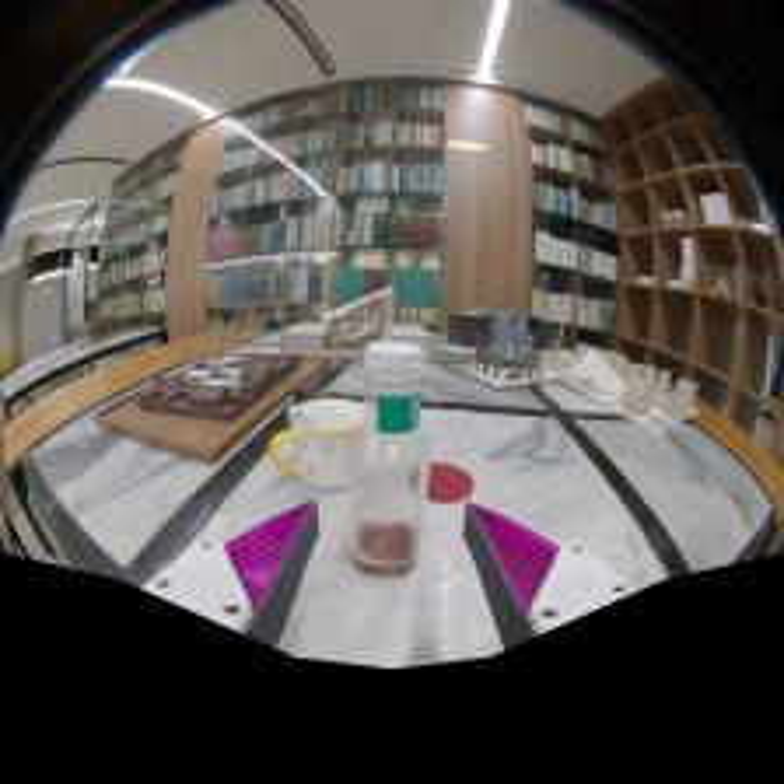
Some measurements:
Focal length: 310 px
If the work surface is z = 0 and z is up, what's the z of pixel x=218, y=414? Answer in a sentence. Relative to the work surface, the height of pixel x=218, y=414 is 0.026 m.
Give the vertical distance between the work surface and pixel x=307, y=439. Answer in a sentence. Measured up from the work surface, pixel x=307, y=439 is at 0.075 m.
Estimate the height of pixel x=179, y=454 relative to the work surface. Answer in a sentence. Relative to the work surface, the height of pixel x=179, y=454 is 0.000 m.
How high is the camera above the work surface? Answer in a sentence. The camera is 0.245 m above the work surface.
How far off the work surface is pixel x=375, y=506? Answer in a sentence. Measured up from the work surface, pixel x=375, y=506 is at 0.091 m.
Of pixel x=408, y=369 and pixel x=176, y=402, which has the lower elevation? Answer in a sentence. Of pixel x=408, y=369 and pixel x=176, y=402, pixel x=176, y=402 is lower.
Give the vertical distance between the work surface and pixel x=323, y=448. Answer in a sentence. Measured up from the work surface, pixel x=323, y=448 is at 0.065 m.
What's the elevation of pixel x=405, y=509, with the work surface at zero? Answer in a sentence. Pixel x=405, y=509 is 0.088 m above the work surface.
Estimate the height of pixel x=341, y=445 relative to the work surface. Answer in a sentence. Relative to the work surface, the height of pixel x=341, y=445 is 0.068 m.
